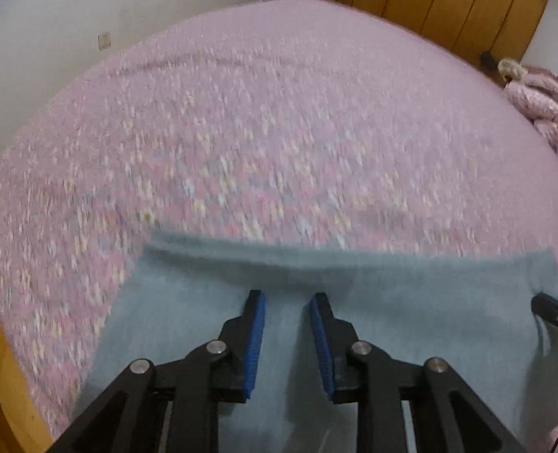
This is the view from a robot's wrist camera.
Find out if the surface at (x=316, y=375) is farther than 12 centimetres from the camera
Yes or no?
no
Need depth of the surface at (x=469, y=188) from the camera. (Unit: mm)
165 millimetres.
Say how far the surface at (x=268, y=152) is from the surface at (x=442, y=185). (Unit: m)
Best guess: 0.127 metres.
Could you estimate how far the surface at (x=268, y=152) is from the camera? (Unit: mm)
142 millimetres or so.
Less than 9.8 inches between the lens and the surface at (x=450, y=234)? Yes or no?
yes
